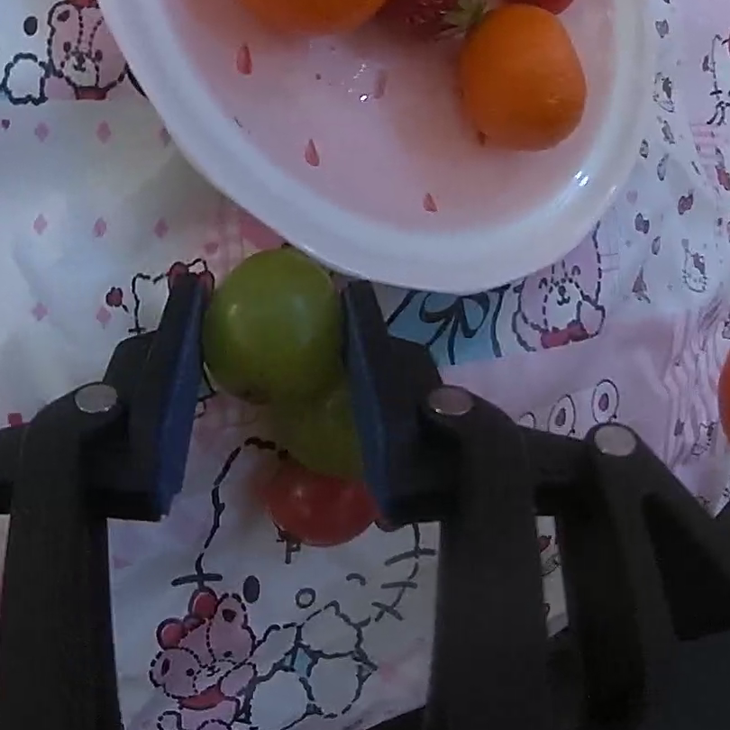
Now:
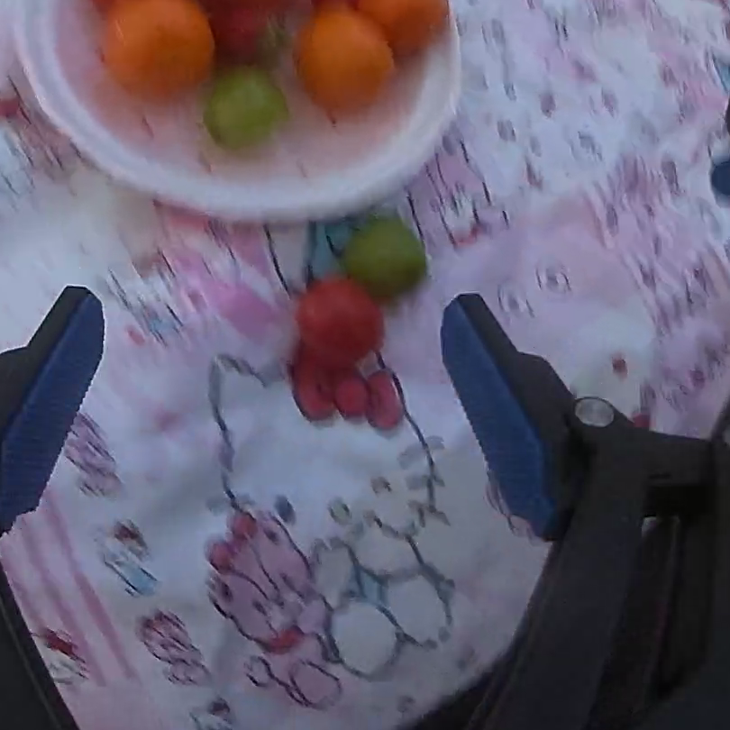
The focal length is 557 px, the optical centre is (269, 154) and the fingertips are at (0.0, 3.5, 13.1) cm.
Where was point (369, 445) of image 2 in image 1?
[363, 542]
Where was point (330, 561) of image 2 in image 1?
[275, 639]
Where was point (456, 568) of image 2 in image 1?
[386, 655]
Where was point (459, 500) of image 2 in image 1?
[419, 601]
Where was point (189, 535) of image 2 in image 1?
[144, 615]
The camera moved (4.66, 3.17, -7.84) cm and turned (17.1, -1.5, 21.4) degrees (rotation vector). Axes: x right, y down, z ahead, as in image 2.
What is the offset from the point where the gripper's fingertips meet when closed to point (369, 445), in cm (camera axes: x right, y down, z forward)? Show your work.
In image 1: (363, 542)
Lens distortion: too large to triangulate
Estimated depth ≈ 18.1 cm
Right of the camera ≈ 3.7 cm
Down from the camera ≈ 10.6 cm
From the fingertips = (right, down, depth) - fingertips = (3.7, 10.6, 18.1) - (0.0, 3.5, 13.1) = (3.7, 7.1, 5.0) cm
Would the fingertips close on that exact spot? no
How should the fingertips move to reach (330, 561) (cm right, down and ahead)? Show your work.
In image 1: (275, 639)
Lens distortion: too large to triangulate
Estimated depth ≈ 15.5 cm
Right of the camera ≈ 2.1 cm
Down from the camera ≈ 14.2 cm
From the fingertips = (right, down, depth) - fingertips = (2.1, 14.2, 15.5) - (0.0, 3.5, 13.1) = (2.1, 10.7, 2.4) cm
Would the fingertips close on that exact spot? no
